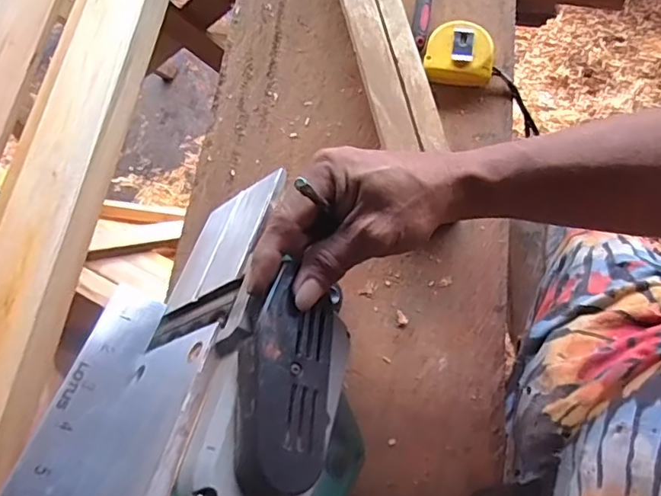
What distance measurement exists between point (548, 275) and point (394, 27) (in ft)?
1.026

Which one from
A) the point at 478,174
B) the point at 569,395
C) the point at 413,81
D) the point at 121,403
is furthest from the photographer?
the point at 413,81

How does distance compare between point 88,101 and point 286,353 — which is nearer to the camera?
point 286,353

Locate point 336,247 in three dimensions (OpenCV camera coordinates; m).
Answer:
(0.005, -0.001, 0.332)

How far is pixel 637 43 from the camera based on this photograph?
130.5 centimetres

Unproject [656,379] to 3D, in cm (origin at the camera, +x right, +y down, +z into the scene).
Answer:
(20.5, 8.3, 32.1)

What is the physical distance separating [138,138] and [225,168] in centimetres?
118.2

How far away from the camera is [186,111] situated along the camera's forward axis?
5.330ft

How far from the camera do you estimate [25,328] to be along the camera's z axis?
543 mm

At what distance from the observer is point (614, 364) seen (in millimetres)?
432

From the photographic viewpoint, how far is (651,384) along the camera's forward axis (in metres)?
0.321

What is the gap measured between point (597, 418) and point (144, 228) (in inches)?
42.79

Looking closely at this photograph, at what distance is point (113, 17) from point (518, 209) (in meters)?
0.526

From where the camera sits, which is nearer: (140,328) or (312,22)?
(140,328)

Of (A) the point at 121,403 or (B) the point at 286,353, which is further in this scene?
(A) the point at 121,403

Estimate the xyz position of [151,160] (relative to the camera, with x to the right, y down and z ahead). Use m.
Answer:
(-0.506, -0.256, 1.607)

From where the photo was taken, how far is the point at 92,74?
61.4cm

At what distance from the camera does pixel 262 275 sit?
32.4 centimetres

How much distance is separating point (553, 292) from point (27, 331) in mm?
507

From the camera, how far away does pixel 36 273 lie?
0.555 meters

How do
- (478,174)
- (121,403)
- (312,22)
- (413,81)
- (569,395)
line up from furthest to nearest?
(312,22)
(413,81)
(569,395)
(121,403)
(478,174)

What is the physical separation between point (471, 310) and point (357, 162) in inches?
8.15

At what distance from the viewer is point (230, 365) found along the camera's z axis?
1.041 feet
